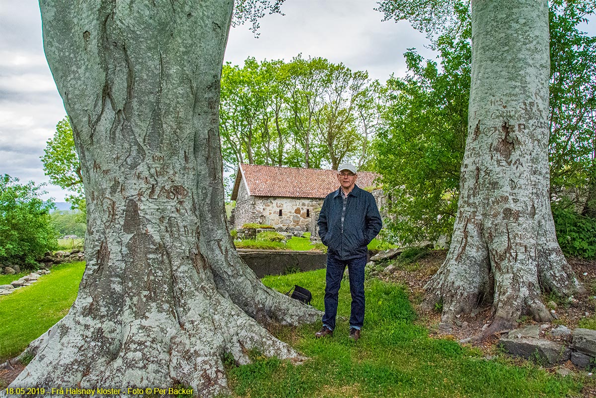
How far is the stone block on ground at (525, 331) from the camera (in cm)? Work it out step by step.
Edge pixels: (508, 332), (539, 332)
True span ~ 31.7 cm
Span in pixels = 539 - 508 = 31 px
Focal length ~ 360 px
Distance from the camera = focal length * true span / span in pixels = 360 * 31.7 / 31 = 368.1 cm
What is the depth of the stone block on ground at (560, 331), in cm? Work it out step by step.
Edge pixels: (550, 332), (571, 330)
True span ~ 21.0 cm
Span in pixels = sqrt((571 - 550)**2 + (332 - 330)**2) = 21 px
Distance from the camera = focal length * true span / span in pixels = 360 * 21.0 / 21 = 360.0 cm
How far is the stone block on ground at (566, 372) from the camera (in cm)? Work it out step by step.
Edge pixels: (556, 370), (574, 375)
True span ~ 16.0 cm
Span in pixels = sqrt((574 - 556)**2 + (375 - 370)**2) = 19 px
Distance from the camera = focal length * true span / span in pixels = 360 * 16.0 / 19 = 303.2 cm
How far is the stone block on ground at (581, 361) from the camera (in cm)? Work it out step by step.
Edge pixels: (570, 355), (595, 364)
True span ~ 24.2 cm
Span in pixels = sqrt((595 - 570)**2 + (364 - 355)**2) = 27 px
Distance from the camera = focal length * true span / span in pixels = 360 * 24.2 / 27 = 322.7 cm
